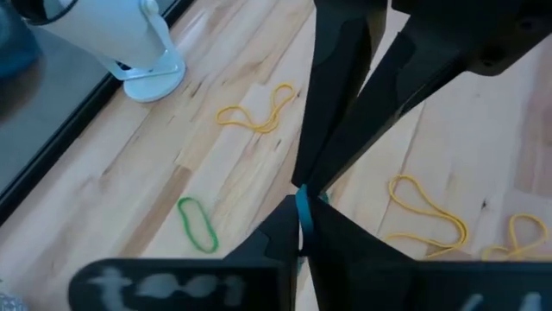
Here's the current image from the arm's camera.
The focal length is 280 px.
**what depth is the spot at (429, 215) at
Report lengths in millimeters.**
262 mm

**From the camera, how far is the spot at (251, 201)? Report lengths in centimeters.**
31.0 cm

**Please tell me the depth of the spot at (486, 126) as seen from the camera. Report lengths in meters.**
0.290 m

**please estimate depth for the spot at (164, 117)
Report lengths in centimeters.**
40.5 cm

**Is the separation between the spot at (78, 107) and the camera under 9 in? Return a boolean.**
false

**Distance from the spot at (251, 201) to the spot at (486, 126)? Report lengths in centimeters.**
26.2 cm

